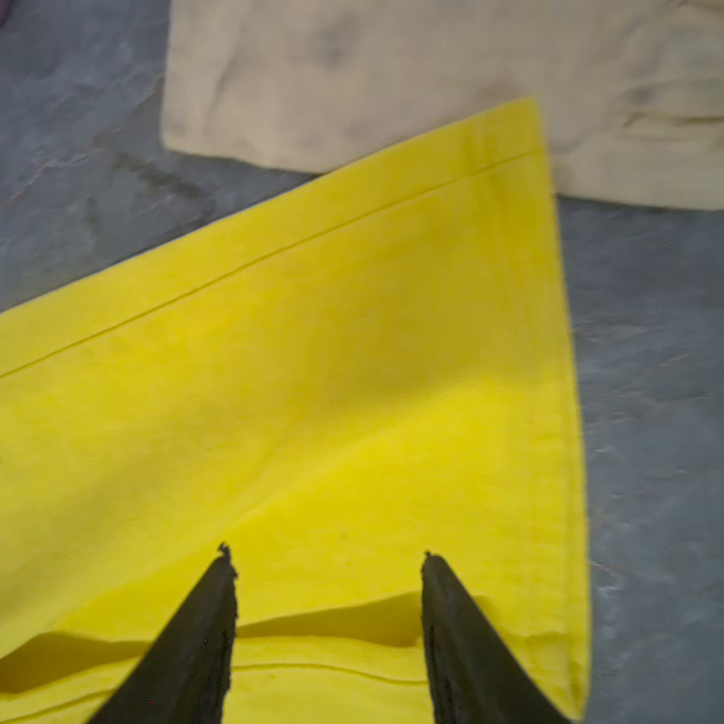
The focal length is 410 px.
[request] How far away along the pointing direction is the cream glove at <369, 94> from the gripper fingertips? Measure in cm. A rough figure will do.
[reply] 10 cm from the fingertips.
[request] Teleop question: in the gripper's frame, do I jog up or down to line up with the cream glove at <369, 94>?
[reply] The gripper should go up.
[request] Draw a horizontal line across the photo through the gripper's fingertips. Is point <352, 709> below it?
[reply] Yes.
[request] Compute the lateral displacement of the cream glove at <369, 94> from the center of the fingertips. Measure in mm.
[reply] It comes to 14 mm to the right.
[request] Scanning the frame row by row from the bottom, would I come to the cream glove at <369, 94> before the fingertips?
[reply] No.
